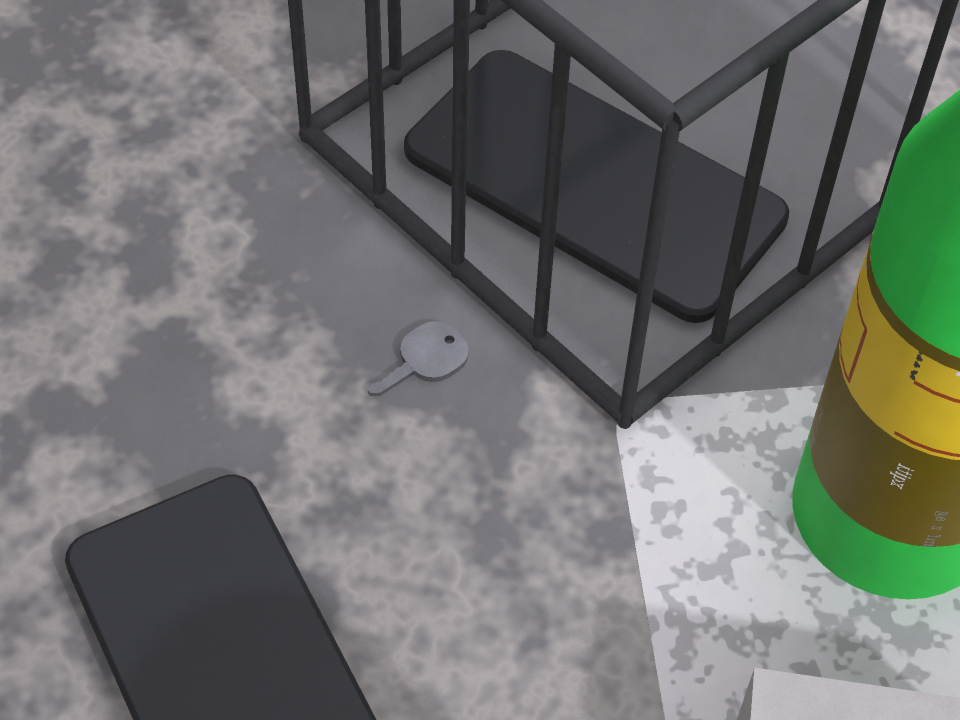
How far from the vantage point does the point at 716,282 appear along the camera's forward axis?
0.735 metres

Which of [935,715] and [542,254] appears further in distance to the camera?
[542,254]

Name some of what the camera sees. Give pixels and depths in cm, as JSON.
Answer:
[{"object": "key", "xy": [427, 356], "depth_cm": 71.9}]

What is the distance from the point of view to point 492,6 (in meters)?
0.817

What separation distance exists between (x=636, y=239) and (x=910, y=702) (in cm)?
23.4

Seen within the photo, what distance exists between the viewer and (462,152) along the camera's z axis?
680 mm

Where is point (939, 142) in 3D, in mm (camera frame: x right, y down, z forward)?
(129, -61, 518)

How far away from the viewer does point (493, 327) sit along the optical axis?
2.399 feet

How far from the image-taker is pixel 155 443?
2.291 feet

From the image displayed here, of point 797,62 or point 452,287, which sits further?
point 797,62

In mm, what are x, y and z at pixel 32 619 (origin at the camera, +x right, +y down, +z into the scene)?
(-159, 92, 656)

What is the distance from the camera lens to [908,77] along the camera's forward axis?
811 mm

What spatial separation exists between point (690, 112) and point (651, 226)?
5.3cm

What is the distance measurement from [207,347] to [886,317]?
0.283 metres

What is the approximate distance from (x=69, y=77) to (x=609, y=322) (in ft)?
0.862

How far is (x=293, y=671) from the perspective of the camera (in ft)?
2.093

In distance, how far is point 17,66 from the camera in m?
0.804

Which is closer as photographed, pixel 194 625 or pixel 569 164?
pixel 194 625
